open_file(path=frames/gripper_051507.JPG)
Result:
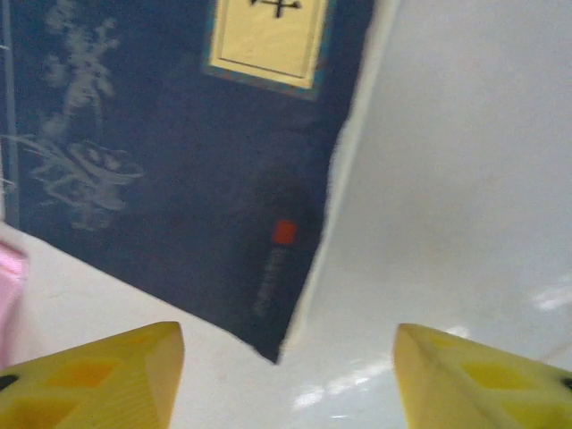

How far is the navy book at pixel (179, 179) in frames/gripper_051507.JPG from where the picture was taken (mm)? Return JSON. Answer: {"value_mm": 116}
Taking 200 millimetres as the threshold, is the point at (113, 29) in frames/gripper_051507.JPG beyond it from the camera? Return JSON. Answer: {"value": false}
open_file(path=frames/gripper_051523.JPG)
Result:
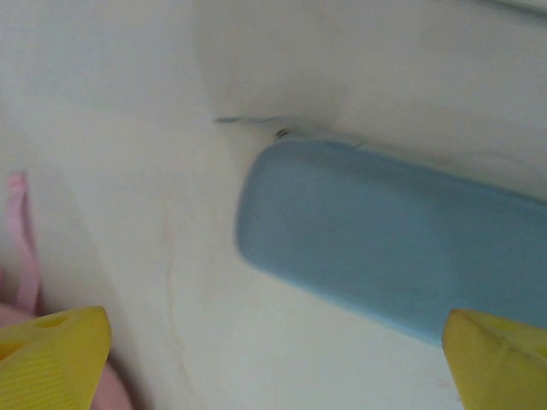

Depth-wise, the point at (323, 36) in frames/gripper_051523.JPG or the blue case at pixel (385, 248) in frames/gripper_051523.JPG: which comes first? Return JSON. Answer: {"value": "blue case at pixel (385, 248) in frames/gripper_051523.JPG"}
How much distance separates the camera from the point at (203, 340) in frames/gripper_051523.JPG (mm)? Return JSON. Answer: {"value_mm": 246}
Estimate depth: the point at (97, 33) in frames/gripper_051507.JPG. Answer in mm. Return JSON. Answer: {"value_mm": 107}
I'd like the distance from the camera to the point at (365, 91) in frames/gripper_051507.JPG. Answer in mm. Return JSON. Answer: {"value_mm": 102}
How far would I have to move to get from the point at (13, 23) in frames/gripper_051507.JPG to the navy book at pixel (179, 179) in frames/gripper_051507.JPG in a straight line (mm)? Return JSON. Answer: {"value_mm": 75}
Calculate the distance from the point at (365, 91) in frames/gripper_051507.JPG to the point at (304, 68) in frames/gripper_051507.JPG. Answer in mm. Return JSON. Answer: {"value_mm": 19}
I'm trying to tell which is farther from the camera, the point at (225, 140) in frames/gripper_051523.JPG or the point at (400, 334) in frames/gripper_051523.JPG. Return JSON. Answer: {"value": "point at (225, 140) in frames/gripper_051523.JPG"}
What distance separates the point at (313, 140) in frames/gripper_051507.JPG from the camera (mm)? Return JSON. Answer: {"value_mm": 103}
